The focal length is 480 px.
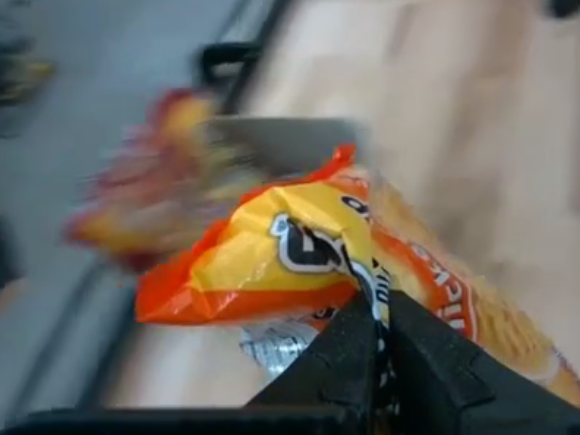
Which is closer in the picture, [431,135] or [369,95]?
[431,135]

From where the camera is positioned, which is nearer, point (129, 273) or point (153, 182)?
point (153, 182)

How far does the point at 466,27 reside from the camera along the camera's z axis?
0.441 metres

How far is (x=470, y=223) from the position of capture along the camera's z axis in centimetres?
33.9

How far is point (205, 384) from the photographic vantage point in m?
0.357

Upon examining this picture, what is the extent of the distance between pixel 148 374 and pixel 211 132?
0.195 meters

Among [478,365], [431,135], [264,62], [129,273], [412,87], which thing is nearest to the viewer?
[478,365]

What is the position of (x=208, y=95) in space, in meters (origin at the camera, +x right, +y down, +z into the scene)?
(-0.085, -0.130, 0.521)

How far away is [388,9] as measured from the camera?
497 millimetres

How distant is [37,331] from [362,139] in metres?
1.707

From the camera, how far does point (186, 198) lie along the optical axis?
32.1cm

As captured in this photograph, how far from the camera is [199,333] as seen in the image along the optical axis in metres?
0.382

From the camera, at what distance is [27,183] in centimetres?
219.6

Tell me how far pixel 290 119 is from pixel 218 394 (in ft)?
0.678

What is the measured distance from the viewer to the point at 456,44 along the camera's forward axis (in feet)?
1.428

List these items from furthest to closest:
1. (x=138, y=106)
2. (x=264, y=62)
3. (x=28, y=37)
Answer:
(x=28, y=37)
(x=138, y=106)
(x=264, y=62)

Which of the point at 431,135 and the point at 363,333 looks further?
the point at 431,135

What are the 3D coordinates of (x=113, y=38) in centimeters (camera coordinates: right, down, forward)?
(-92.3, -94.3, 261.4)

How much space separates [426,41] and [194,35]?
2.125m

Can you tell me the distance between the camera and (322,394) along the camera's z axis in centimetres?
6.0

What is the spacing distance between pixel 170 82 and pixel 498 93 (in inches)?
79.97

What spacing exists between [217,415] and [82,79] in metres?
2.770

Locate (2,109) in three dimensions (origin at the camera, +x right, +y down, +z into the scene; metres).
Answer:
(-1.496, -0.566, 2.634)
